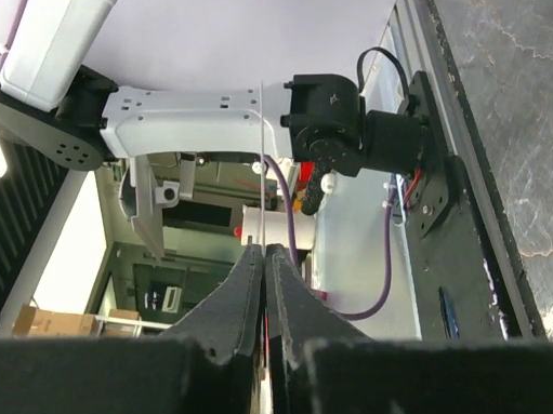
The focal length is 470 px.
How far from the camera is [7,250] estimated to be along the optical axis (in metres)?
3.934

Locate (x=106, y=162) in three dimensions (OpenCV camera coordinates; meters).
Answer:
(-0.181, -0.047, 0.493)

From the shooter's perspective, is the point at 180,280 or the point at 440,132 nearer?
the point at 440,132

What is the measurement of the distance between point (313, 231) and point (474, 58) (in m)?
0.676

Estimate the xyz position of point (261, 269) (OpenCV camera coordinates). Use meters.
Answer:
(-0.004, 0.016, 0.118)

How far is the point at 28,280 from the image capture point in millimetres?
3901

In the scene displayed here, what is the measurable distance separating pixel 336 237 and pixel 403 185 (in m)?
0.304

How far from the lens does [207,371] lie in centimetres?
4.0

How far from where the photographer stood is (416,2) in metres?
0.604

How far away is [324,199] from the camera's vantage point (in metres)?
1.007

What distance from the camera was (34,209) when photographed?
413.3cm

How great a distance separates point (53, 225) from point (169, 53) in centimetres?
382.1

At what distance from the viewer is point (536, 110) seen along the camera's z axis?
0.325 metres

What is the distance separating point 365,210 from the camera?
2.257 ft

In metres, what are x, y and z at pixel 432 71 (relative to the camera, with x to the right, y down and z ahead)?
(0.171, -0.149, 0.513)

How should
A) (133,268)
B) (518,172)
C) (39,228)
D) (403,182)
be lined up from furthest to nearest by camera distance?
(133,268) → (39,228) → (403,182) → (518,172)

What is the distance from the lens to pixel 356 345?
34 millimetres

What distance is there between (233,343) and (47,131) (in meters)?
0.447

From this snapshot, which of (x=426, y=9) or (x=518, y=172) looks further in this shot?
(x=426, y=9)

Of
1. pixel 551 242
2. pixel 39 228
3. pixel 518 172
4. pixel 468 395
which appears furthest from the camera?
pixel 39 228

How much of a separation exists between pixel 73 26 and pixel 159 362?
397 mm

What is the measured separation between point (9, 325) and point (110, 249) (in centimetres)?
113.7

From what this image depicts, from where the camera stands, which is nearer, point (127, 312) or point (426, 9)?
point (426, 9)
